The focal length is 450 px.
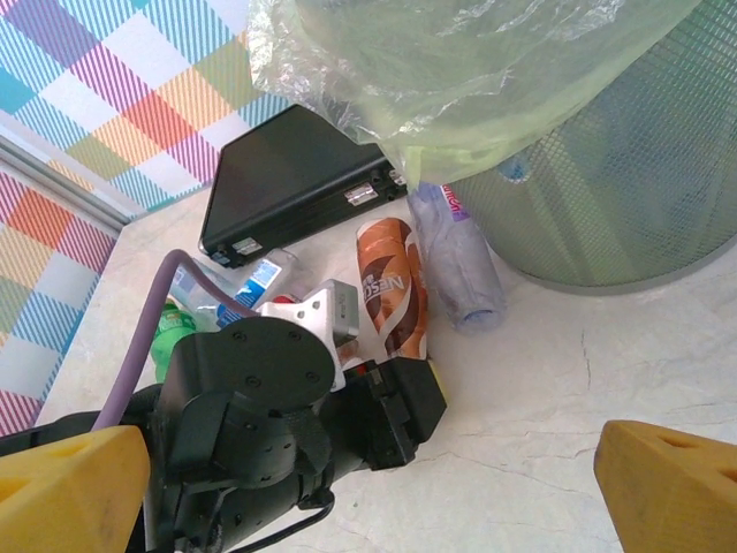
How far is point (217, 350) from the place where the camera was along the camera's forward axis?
19.0cm

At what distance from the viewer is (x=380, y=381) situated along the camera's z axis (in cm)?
28.6

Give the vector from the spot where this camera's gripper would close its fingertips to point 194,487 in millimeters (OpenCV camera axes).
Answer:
(-72, 52, 94)

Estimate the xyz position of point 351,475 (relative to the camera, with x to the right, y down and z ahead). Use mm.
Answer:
(-10, 167, 381)

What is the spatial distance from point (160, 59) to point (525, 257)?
585 millimetres

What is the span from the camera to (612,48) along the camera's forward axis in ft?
0.50

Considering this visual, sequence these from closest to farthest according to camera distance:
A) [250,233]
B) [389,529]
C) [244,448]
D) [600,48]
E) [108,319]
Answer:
1. [600,48]
2. [244,448]
3. [389,529]
4. [250,233]
5. [108,319]

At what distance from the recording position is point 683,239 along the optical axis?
0.28 meters

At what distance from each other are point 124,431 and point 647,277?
1.098 ft

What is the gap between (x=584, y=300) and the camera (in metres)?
0.35

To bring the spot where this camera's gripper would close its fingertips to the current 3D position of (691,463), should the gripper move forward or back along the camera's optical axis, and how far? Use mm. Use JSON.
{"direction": "back", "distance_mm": 23}

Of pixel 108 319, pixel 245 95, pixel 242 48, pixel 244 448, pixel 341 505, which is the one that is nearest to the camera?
pixel 244 448

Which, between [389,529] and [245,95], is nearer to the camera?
[389,529]

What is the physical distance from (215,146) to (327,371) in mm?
664

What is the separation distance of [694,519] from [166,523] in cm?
19.1

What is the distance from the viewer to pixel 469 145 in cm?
19.1

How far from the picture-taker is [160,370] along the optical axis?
1.679 ft

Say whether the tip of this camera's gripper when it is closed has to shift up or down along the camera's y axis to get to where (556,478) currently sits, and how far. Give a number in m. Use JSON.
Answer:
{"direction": "down", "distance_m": 0.099}

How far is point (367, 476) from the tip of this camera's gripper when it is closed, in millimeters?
308

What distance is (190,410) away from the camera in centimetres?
17.1

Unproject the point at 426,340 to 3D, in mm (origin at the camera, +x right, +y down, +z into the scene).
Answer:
(57, 56, 406)

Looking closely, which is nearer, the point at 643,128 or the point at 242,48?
the point at 643,128

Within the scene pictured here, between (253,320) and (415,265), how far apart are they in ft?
0.68

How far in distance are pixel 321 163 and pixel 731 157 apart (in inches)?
14.93

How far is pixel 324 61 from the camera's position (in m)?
0.19

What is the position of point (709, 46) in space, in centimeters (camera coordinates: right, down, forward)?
(13.2, -8.8, 17.1)

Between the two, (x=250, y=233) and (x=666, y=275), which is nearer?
(x=666, y=275)
